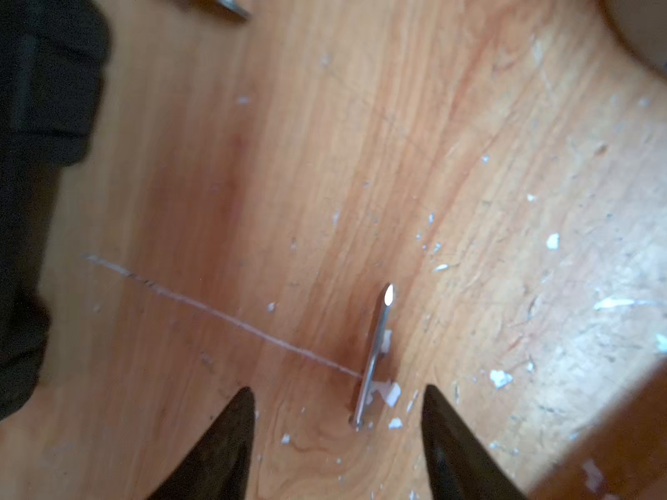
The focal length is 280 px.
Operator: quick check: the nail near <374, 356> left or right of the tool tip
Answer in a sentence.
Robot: To reach the nail near <374, 356>, the hand has to go right.
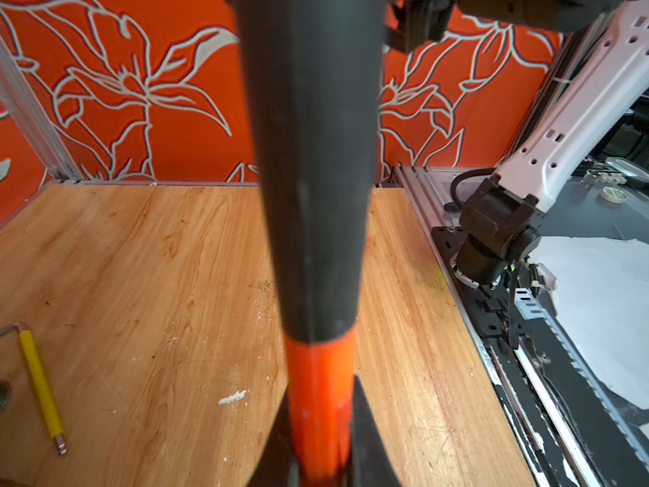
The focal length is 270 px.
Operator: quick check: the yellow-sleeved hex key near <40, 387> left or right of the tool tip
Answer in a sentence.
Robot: To reach the yellow-sleeved hex key near <40, 387>, the hand has to go left.
